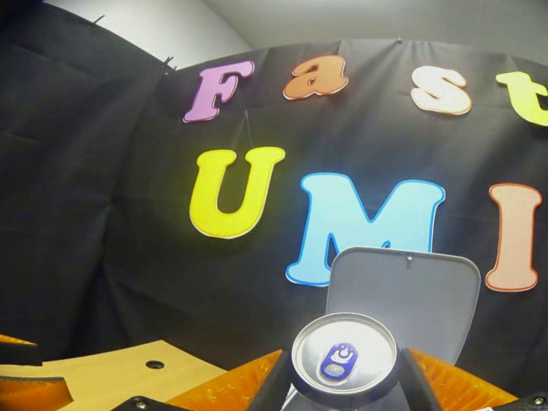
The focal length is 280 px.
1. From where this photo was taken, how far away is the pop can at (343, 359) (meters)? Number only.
0.110
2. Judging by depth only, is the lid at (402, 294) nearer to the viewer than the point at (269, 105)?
yes
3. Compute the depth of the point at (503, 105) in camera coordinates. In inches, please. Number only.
19.9
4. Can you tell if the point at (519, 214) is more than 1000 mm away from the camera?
no
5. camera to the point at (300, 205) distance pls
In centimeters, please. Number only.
67.2
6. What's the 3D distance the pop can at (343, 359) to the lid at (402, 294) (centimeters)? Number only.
20.9
